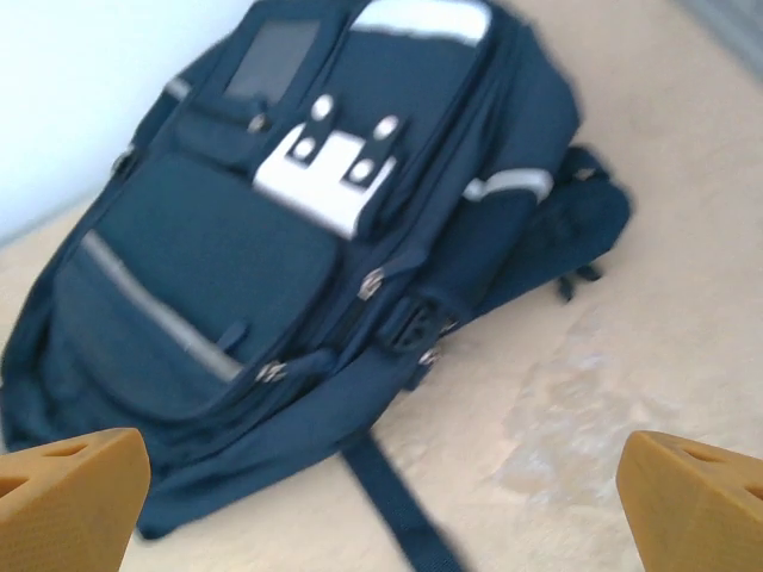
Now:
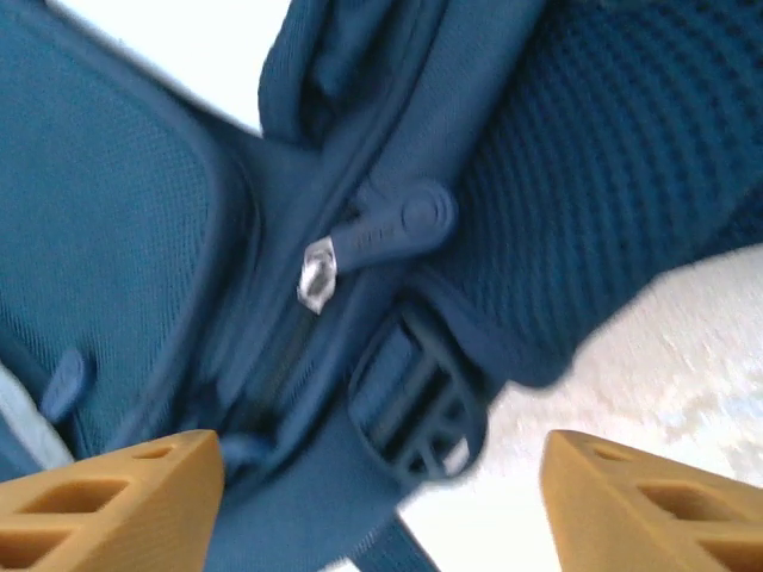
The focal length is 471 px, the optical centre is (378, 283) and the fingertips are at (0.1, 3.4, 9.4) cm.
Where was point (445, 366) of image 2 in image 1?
[421, 303]
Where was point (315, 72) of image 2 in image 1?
[379, 215]
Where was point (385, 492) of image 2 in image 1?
[391, 363]
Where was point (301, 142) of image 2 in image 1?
[368, 241]
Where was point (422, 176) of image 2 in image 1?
[417, 246]
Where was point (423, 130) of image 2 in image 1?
[418, 234]
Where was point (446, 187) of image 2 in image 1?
[425, 249]
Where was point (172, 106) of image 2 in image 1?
[312, 229]
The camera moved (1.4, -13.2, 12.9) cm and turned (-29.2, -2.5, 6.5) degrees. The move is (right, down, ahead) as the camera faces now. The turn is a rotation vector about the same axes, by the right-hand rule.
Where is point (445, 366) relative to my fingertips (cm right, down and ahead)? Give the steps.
Match in image 1: (421, 303)
Lens distortion: small
Corrected for the turn = (421, 303) rotated by (29.2, 2.5, -6.5) degrees = (436, 38)
Parallax in y = 38 − 366 = -328 px
Pixels from centre = 38 − 283 = -245 px
Depth = (focal length × move down − pixels from centre × move ahead) ÷ parallax = (471 × (-13.2) − (-245) × 12.9) ÷ (-328) = (-6217.2 − (-3160.5)) ÷ (-328) = -3056.7 ÷ (-328) = 9.3 cm
Right of the camera = (x − centre x) × depth ÷ focal length = (445 − 378) × 9.3 ÷ 471 = 1.3 cm
Down from the camera = (y − centre y) × depth ÷ focal length = (366 − 283) × 9.3 ÷ 471 = 1.6 cm
From the fingertips = (right, down, depth) − fingertips = (1.3, 1.6, 9.3) − (0.1, 3.4, 9.4) = (1.2, -1.8, -0.1) cm
Would the fingertips close on that exact spot? maybe
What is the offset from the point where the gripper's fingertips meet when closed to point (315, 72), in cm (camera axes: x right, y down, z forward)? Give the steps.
Match in image 1: (379, 215)
Lens distortion: small
Corrected for the turn = (379, 215) rotated by (29.2, 2.5, -6.5) degrees = (377, -78)
Parallax in y = -78 − 72 = -150 px
Pixels from centre = -78 − 283 = -361 px
Depth = (focal length × move down − pixels from centre × move ahead) ÷ parallax = (471 × (-13.2) − (-361) × 12.9) ÷ (-150) = (-6217.2 − (-4656.9)) ÷ (-150) = -1560.3 ÷ (-150) = 10.4 cm
Right of the camera = (x − centre x) × depth ÷ focal length = (315 − 378) × 10.4 ÷ 471 = -1.4 cm
Down from the camera = (y − centre y) × depth ÷ focal length = (72 − 283) × 10.4 ÷ 471 = -4.7 cm
From the fingertips = (right, down, depth) − fingertips = (-1.4, -4.7, 10.4) − (0.1, 3.4, 9.4) = (-1.5, -8.1, 1.0) cm
Would the fingertips close on that exact spot? no
